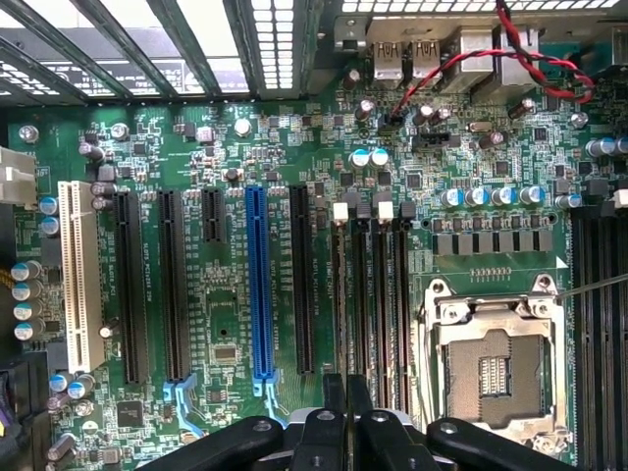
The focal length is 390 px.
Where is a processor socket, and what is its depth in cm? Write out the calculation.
Location: (491, 368)
Edges: (419, 370), (565, 363)
Span in pixels = √((565 − 419)² + (370 − 363)²) = 146 px
Actual span ≈ 7.7 cm
Depth = focal length × actual span / span in pixels = 390 × 7.7 / 146 = 20.6 cm
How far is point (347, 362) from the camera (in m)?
0.191
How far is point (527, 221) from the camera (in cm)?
19.6
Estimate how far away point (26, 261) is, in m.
0.178
